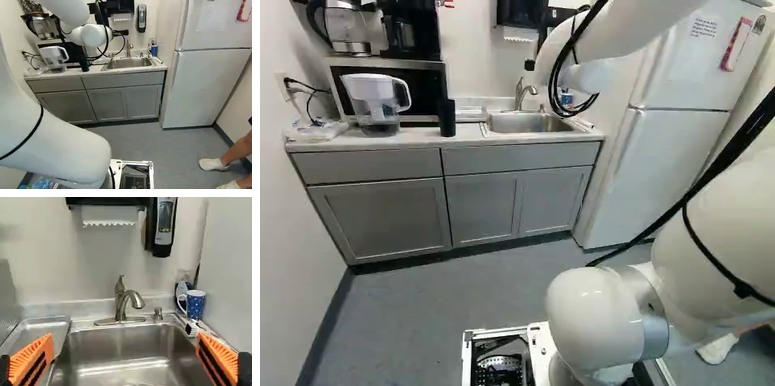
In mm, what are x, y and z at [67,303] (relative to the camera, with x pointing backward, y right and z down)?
(-920, -300, 62)

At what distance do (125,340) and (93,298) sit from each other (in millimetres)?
278

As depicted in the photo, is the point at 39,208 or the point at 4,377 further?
the point at 39,208

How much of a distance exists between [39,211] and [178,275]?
736mm

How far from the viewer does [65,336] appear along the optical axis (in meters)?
0.752

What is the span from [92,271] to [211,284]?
0.578 meters

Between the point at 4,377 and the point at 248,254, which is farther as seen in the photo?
the point at 248,254

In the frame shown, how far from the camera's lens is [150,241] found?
2.776 ft

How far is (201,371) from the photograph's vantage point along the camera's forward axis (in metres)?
0.692

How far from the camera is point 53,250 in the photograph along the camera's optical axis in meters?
0.850

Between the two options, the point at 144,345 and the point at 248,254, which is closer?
the point at 248,254

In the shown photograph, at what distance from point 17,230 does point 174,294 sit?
826 millimetres

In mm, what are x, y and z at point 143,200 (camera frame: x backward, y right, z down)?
(-652, 61, -320)

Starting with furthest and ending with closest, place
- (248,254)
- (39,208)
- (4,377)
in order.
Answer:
(39,208) → (248,254) → (4,377)

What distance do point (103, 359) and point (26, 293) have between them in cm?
50.0

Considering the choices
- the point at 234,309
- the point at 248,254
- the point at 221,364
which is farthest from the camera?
the point at 234,309

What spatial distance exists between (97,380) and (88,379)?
0.141ft

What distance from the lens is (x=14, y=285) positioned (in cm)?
87.0

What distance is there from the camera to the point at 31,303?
89.8 cm

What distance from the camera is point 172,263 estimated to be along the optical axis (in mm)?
974

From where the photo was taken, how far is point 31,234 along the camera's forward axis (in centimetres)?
81.1

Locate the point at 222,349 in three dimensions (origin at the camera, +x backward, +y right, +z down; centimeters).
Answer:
(-14.6, 7.8, 4.7)

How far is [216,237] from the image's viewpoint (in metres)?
0.801
